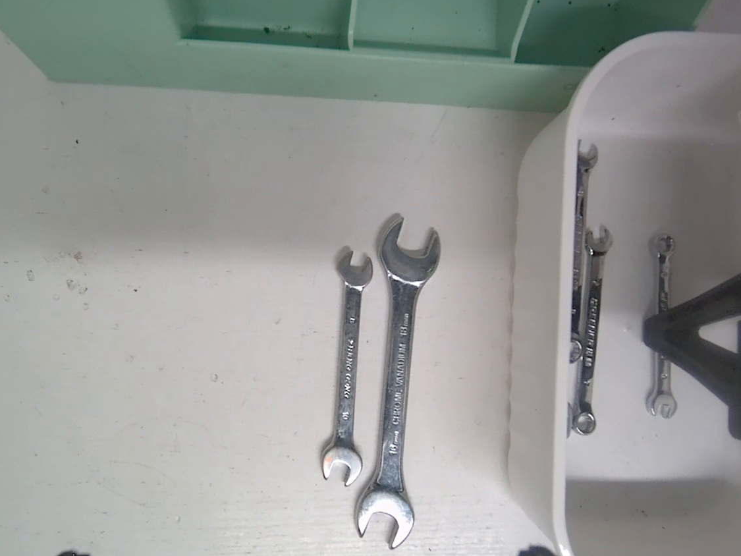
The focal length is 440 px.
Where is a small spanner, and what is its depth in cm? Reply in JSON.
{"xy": [597, 244], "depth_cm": 25.8}
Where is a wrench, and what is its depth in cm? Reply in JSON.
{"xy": [338, 454], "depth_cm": 25.1}
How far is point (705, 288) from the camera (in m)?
0.263
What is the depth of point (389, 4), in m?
0.227
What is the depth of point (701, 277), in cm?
26.3
